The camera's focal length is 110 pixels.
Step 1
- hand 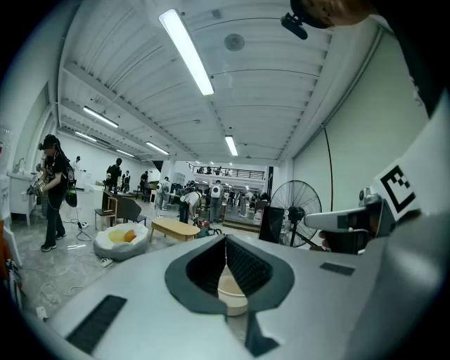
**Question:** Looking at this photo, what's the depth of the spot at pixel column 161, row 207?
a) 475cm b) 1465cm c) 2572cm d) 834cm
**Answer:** a)

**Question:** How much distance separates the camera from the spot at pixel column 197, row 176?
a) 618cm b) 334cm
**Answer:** a)

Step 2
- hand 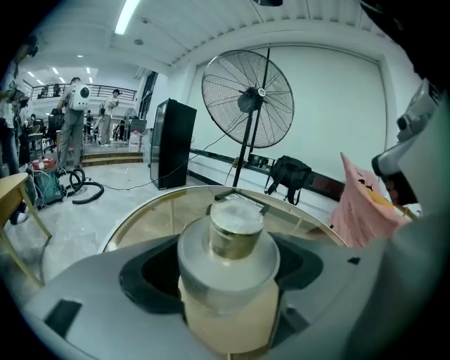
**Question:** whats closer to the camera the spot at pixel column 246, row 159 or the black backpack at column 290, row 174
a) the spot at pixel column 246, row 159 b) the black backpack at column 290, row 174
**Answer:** b)

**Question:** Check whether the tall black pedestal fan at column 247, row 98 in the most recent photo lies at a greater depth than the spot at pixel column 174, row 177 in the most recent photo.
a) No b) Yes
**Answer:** a)

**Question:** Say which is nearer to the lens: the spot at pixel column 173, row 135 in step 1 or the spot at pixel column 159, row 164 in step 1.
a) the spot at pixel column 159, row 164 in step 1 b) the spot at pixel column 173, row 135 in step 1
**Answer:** b)

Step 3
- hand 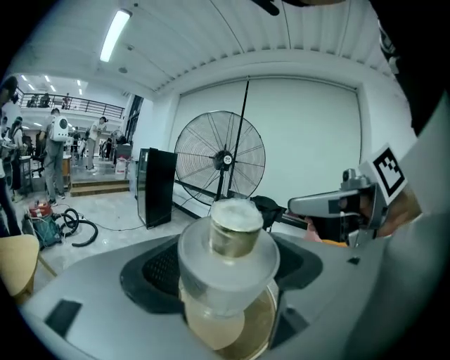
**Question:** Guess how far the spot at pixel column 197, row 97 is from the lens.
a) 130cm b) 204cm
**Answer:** b)

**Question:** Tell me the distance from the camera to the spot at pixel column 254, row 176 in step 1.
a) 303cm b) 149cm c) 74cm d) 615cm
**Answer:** d)

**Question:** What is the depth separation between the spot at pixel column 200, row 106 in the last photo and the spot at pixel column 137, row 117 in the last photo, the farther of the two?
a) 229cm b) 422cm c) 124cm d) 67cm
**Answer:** a)

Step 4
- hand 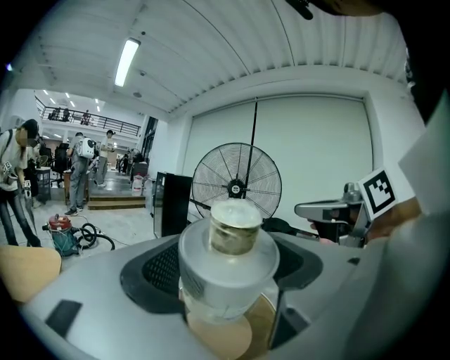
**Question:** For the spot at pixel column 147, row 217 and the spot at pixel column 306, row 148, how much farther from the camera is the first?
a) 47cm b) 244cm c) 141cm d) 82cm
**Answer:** d)

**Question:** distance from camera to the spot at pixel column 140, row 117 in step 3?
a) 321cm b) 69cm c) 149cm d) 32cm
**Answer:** a)

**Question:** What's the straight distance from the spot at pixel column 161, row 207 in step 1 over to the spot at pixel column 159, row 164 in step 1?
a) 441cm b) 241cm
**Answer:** b)

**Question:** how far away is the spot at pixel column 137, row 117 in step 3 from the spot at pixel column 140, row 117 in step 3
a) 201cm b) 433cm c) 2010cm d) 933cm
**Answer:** a)

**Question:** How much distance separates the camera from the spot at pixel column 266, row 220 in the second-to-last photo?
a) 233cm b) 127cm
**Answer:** b)

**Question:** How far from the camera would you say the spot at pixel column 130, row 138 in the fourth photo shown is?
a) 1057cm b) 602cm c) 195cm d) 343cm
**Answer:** b)

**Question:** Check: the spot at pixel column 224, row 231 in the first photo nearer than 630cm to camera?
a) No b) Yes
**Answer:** b)

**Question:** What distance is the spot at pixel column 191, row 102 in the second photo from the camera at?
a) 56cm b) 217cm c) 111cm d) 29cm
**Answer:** b)

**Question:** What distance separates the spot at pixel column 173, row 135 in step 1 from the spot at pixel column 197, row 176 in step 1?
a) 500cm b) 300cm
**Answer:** b)

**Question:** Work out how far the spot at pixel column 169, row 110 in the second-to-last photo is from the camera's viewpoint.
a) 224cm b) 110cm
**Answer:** a)

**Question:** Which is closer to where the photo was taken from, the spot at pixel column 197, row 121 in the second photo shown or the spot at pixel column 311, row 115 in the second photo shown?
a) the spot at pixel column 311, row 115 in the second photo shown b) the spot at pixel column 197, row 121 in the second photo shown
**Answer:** a)

